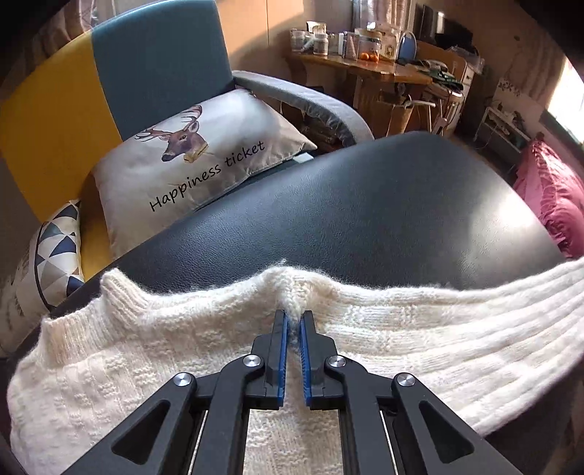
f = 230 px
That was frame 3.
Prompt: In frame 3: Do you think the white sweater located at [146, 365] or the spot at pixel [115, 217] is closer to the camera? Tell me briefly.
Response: The white sweater located at [146, 365].

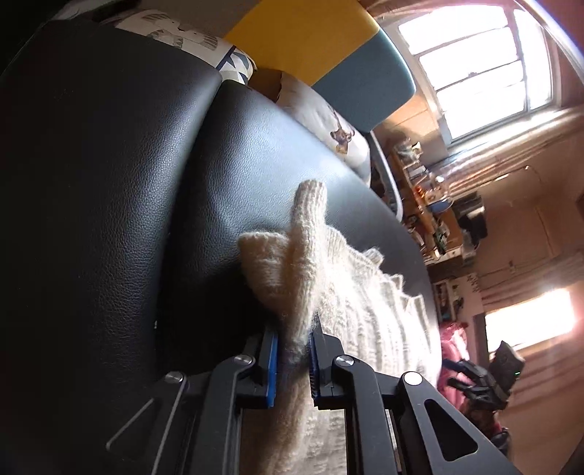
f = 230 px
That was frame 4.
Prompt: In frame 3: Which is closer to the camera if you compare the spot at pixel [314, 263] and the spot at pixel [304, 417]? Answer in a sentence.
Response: That's the spot at pixel [304, 417].

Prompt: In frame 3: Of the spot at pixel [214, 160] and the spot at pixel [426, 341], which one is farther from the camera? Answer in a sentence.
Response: I'd go with the spot at pixel [214, 160].

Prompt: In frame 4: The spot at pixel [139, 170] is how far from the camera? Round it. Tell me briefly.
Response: Around 5 inches.

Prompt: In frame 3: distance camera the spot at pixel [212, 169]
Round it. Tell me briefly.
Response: Maybe 17 inches.

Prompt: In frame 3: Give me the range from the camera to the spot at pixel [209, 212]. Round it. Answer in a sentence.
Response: The camera is 8 inches from the spot at pixel [209, 212].

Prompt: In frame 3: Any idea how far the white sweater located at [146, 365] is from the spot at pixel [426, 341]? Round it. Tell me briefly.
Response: About 8 inches, straight-line.

